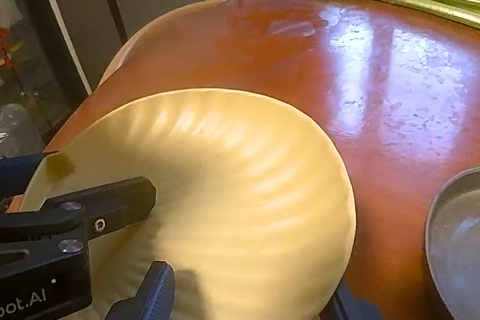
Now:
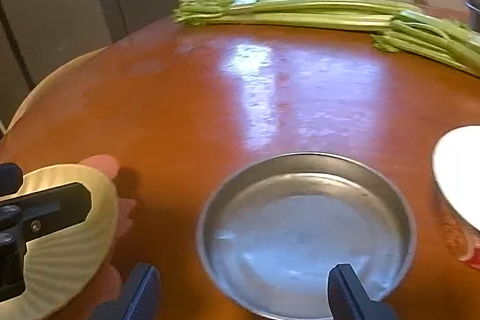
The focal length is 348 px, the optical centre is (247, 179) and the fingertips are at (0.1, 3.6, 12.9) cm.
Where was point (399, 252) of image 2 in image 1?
out of view
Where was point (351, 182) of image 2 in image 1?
out of view
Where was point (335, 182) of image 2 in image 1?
out of view
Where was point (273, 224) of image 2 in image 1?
[477, 245]
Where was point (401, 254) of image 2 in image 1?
out of view
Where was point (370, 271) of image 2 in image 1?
out of view
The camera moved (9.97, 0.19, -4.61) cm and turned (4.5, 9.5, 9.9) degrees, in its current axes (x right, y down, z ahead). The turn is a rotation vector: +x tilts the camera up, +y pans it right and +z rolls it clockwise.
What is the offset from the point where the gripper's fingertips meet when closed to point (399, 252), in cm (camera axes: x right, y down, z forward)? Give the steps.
In image 1: out of view, so can't triangulate
Depth by eye ~ 20.6 cm
Right of the camera ~ 9.8 cm
Down from the camera ~ 4.7 cm
Offset = (right, down, depth) - fingertips = (9.8, 4.7, 20.6) - (0.1, 3.6, 12.9) = (9.7, 1.1, 7.7) cm
Is that point where the fingertips would close? no
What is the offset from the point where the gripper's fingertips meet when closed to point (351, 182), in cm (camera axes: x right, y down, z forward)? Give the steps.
In image 1: out of view, so can't triangulate
Depth by eye ~ 25.3 cm
Right of the camera ~ 7.8 cm
Down from the camera ~ 0.3 cm
Offset = (right, down, depth) - fingertips = (7.8, 0.3, 25.3) - (0.1, 3.6, 12.9) = (7.7, -3.3, 12.4) cm
Is that point where the fingertips would close? no
